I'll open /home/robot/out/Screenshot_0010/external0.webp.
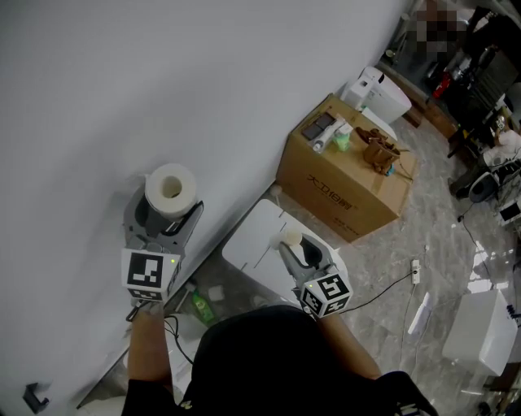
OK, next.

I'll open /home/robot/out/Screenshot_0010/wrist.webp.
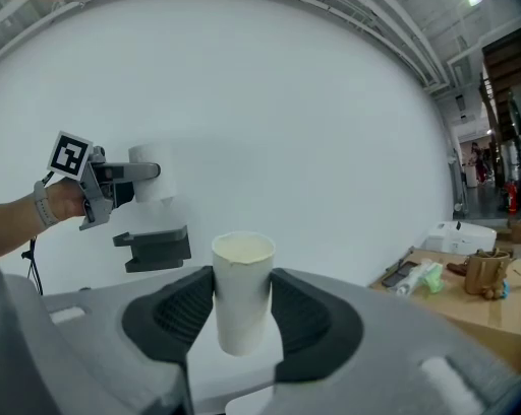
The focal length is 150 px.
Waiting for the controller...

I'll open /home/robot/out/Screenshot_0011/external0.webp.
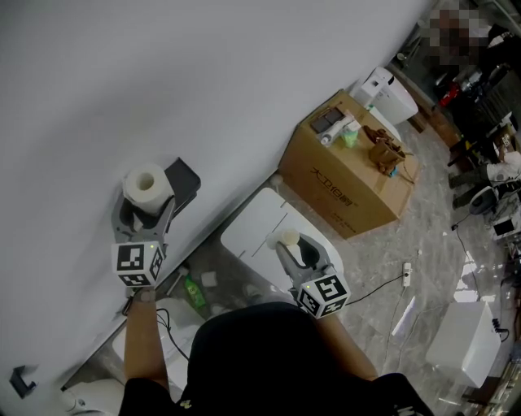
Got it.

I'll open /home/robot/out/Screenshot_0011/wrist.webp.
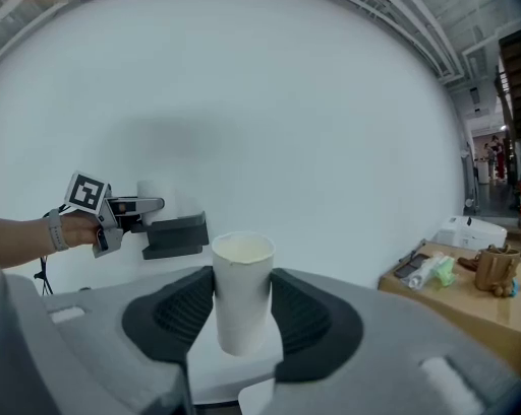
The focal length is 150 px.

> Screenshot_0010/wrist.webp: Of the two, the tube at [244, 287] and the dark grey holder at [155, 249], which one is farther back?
the dark grey holder
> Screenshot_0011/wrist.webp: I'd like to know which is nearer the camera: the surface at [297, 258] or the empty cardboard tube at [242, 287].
the empty cardboard tube at [242, 287]
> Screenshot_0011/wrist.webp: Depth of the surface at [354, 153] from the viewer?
53.2 centimeters
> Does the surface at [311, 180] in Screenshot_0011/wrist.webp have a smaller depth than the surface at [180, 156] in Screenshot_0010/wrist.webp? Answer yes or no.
no
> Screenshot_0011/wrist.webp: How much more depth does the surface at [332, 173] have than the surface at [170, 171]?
14.3 centimeters
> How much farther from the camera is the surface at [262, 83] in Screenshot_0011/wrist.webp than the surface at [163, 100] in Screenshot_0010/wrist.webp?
6.0 centimeters
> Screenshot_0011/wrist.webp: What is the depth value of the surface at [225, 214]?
42.0 centimeters
